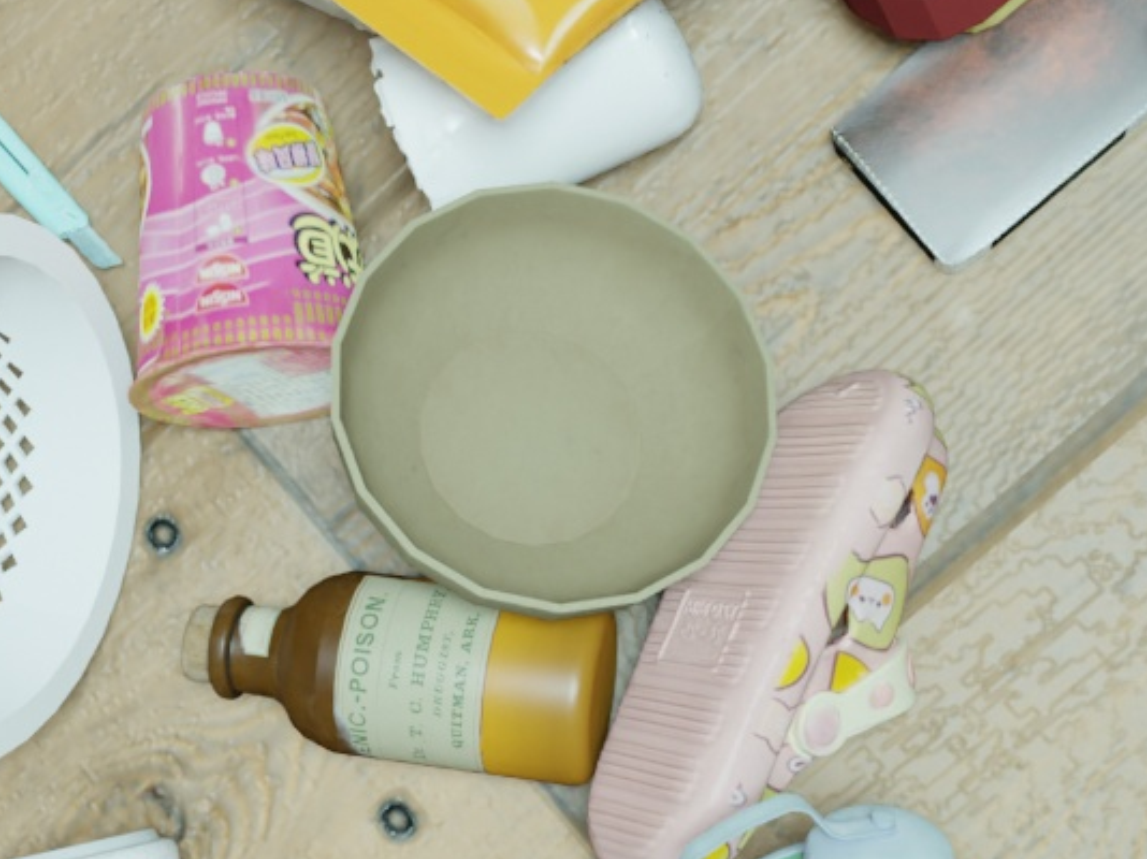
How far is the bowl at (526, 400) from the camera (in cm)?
68.0
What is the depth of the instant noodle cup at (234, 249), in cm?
72.4
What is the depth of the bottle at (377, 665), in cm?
71.9
